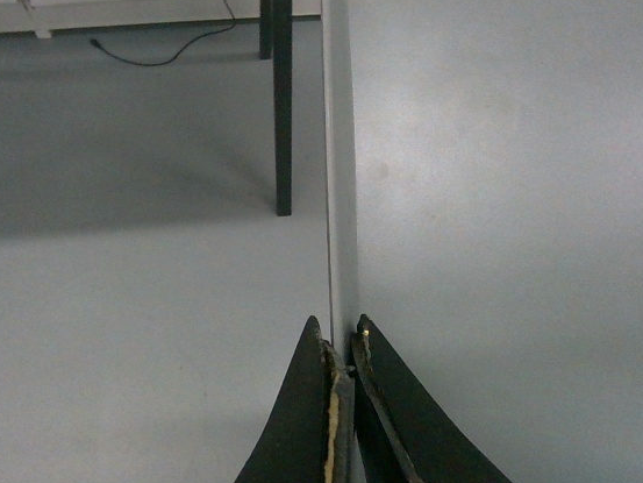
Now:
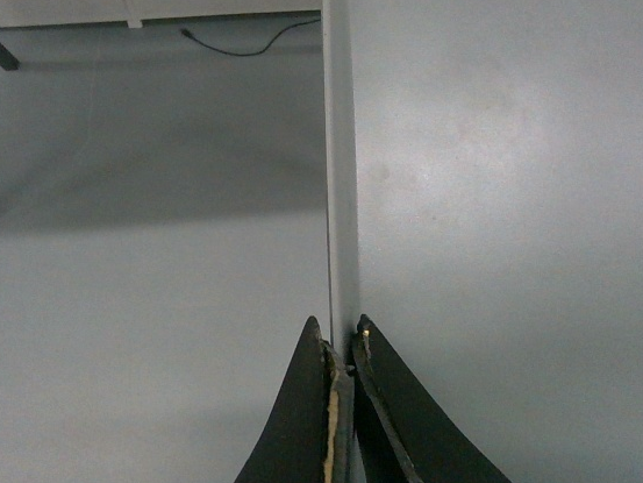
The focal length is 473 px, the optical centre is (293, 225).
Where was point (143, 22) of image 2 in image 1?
[52, 32]
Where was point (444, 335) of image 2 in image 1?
moved
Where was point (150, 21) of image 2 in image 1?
[59, 31]
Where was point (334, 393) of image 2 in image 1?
on the gripper
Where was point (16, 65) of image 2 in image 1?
out of view
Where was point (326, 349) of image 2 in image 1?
on the gripper
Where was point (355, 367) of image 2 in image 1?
on the gripper
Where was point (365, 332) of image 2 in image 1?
on the gripper
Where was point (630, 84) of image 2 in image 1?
out of view
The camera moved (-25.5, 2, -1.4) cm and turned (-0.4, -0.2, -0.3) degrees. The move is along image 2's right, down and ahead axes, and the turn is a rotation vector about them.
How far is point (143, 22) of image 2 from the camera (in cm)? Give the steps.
In image 1: (52, 32)
Lens distortion: small
Corrected for the turn = (52, 32) rotated by (0.4, 0.2, 0.3) degrees = (54, 27)
Disparity in x = 54 - 143 = -89 px
Pixels from centre = 54 - 293 = -239 px
Depth = (focal length * move right - pixels from centre * move ahead) / disparity = (473 * (-25.5) - (-239) * (-1.4)) / (-89) = (-12061.5 - 334.6) / (-89) = -12396.1 / (-89) = 139.3 cm
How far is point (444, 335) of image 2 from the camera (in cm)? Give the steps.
In image 1: it moved, so can't triangulate
Estimated depth: about 10.5 cm
